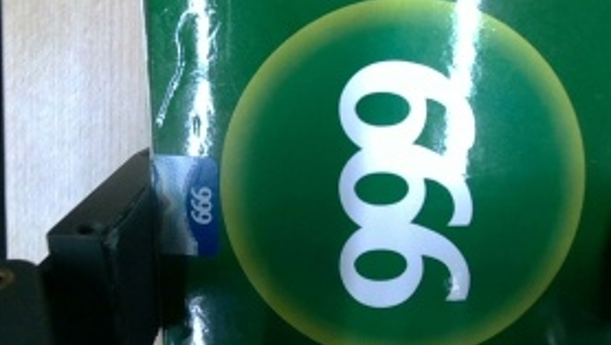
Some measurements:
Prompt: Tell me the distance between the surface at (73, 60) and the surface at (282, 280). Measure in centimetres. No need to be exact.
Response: 12 centimetres

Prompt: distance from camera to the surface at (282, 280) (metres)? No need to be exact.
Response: 0.08 metres

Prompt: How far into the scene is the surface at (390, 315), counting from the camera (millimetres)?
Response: 76 millimetres

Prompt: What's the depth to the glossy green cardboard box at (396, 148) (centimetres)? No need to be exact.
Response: 7 centimetres

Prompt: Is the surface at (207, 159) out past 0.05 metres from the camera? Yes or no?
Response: yes

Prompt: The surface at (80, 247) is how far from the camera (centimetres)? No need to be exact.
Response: 7 centimetres

